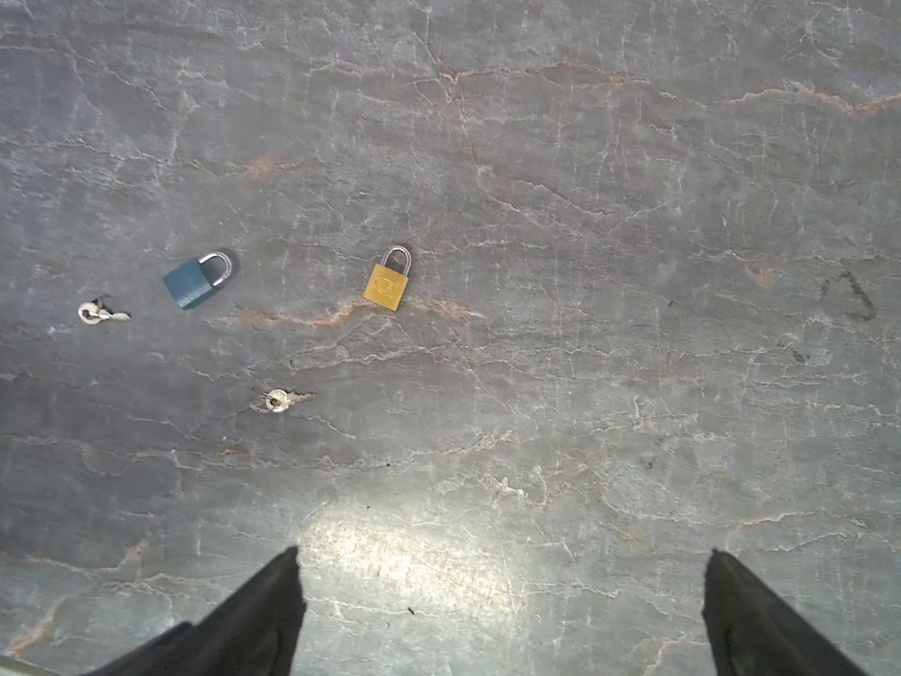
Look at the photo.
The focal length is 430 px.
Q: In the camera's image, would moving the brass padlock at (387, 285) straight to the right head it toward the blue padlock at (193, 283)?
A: no
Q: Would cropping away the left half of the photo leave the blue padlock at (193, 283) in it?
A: no
